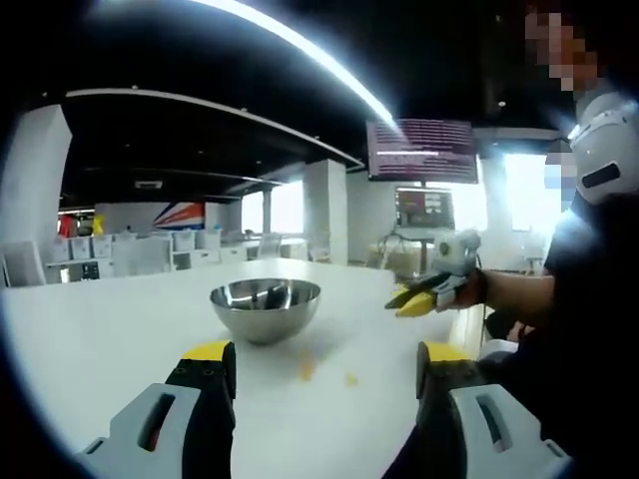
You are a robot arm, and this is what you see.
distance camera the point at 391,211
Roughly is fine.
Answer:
The camera is 474 centimetres from the point at 391,211.
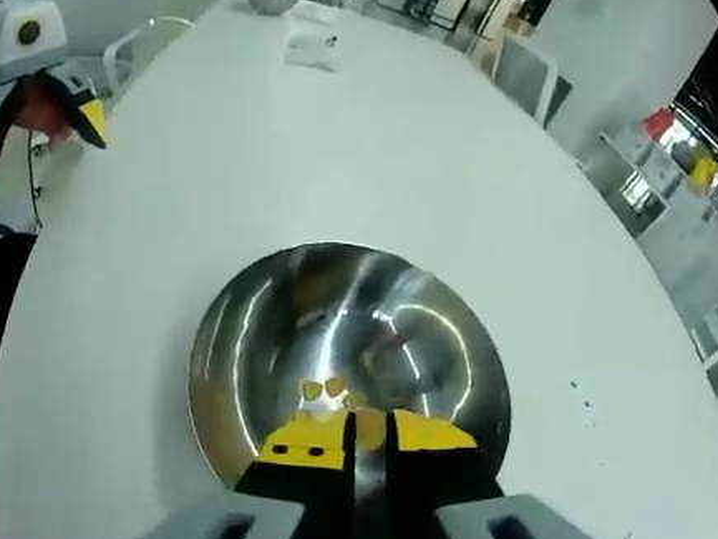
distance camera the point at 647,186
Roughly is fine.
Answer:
The camera is 178 centimetres from the point at 647,186.
